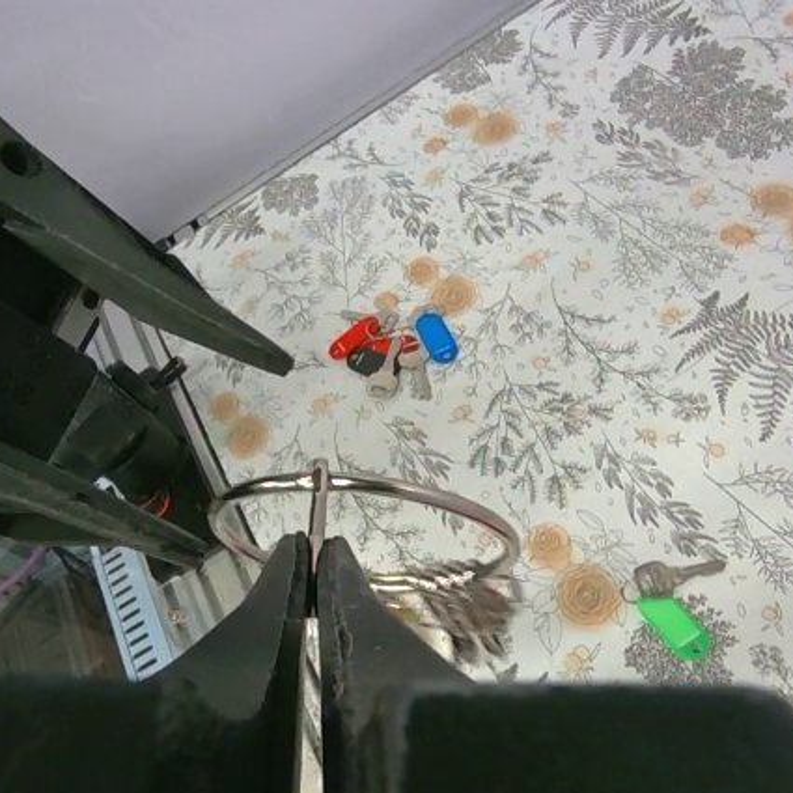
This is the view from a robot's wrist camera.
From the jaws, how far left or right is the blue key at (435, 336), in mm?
right 90 mm
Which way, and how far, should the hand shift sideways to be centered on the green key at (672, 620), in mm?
right 212 mm
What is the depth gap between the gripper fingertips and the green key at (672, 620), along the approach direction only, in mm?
123 mm
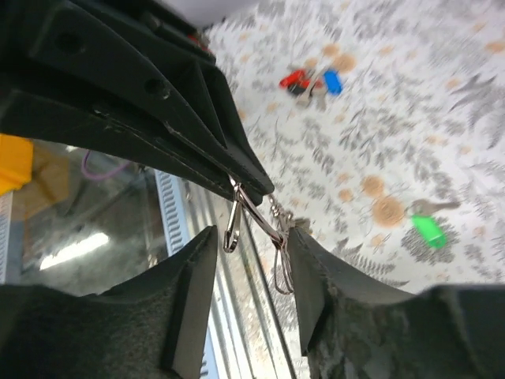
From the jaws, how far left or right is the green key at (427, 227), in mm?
right 210 mm
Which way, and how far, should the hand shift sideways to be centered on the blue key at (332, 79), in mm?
right 123 mm
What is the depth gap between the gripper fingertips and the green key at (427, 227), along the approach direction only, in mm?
128 mm
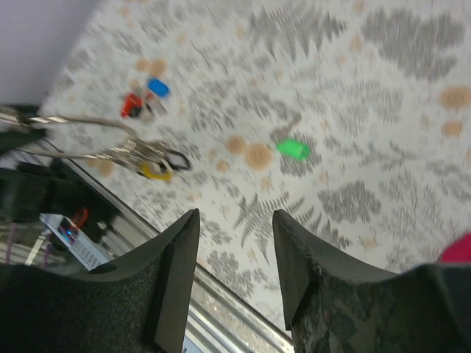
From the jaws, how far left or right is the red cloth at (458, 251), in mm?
right 234 mm
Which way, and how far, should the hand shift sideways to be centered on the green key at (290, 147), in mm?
right 72 mm
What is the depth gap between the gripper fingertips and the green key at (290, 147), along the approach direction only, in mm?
210 mm
